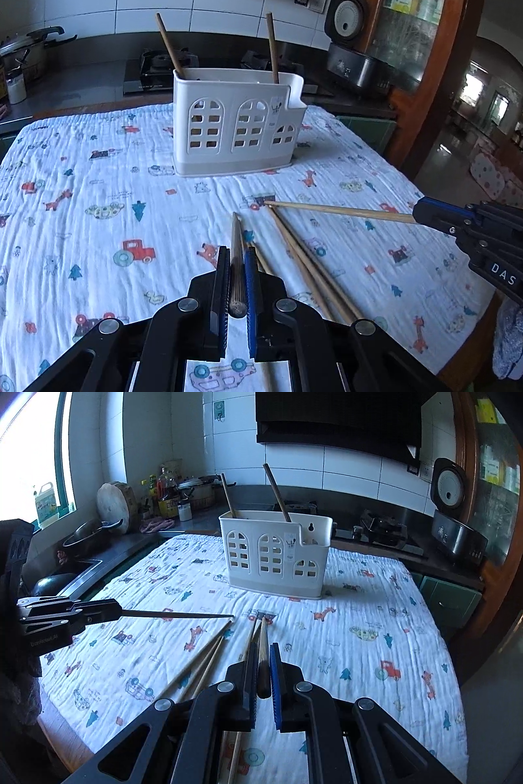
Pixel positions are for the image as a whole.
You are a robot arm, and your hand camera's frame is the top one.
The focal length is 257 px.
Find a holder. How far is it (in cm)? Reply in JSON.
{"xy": [235, 121], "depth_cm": 32.8}
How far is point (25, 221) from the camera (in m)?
0.244
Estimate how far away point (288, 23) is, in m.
1.068
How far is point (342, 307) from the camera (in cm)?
23.0
